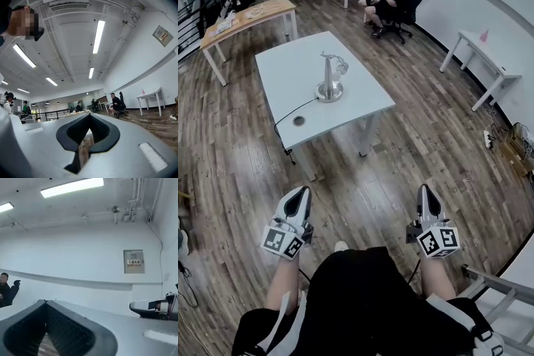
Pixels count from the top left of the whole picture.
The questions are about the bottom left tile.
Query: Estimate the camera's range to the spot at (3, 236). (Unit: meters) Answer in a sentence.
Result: Along the camera's viewing axis, the spot at (3, 236) is 3.52 meters out.
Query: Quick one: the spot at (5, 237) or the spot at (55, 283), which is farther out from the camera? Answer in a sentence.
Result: For the spot at (55, 283) versus the spot at (5, 237), the deeper object is the spot at (5, 237).
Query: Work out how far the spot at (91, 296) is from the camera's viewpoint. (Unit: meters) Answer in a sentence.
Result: The estimated depth of the spot at (91, 296) from the camera is 2.71 meters.
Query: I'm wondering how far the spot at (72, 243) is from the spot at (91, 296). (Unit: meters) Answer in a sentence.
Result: The distance of the spot at (91, 296) from the spot at (72, 243) is about 1.46 meters.
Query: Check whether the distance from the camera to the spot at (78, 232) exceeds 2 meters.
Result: yep
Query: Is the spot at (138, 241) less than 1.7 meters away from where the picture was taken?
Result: nope
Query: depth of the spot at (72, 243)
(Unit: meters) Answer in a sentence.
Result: Relative to the camera, the spot at (72, 243) sits at a depth of 3.03 meters.
